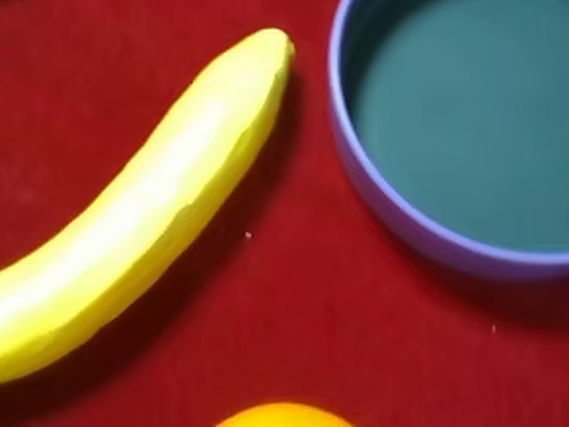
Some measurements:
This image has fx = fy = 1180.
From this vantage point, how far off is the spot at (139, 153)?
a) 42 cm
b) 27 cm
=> a
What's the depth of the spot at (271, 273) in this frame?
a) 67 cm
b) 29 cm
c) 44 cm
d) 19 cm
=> c
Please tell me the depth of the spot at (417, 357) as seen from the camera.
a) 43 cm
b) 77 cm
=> a
